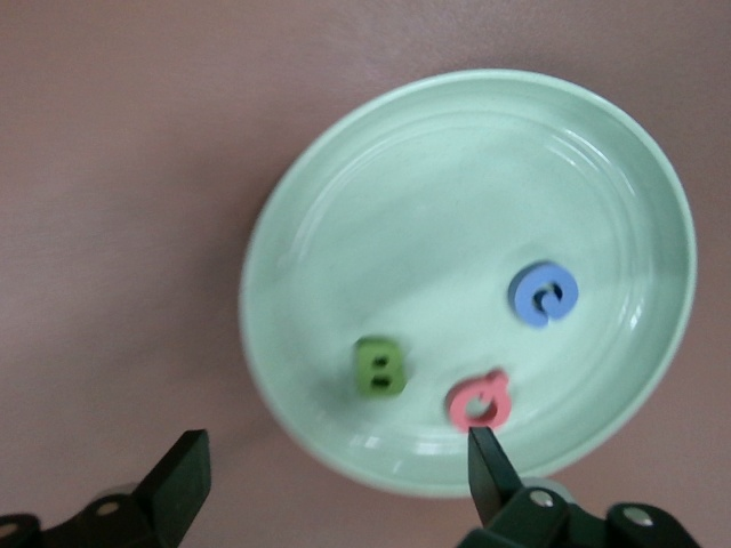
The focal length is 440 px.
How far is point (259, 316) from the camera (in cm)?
19.2
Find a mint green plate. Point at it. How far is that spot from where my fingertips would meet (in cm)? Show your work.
Where the fingertips would meet: at (339, 436), depth ≈ 16.4 cm
Mint green plate: at (465, 177), depth ≈ 19.4 cm
Forward = object depth - fingertip depth = 19.4 - 16.4 = 3.0 cm
Right of the fingertips ≈ 5.4 cm
Down from the fingertips ≈ -10.3 cm
Straight-line distance = √(forward² + right² + down²) = √(3.0² + 5.4² + (-10.3)²) = 12.0 cm
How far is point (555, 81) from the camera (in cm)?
16.3
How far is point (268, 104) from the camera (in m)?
0.183
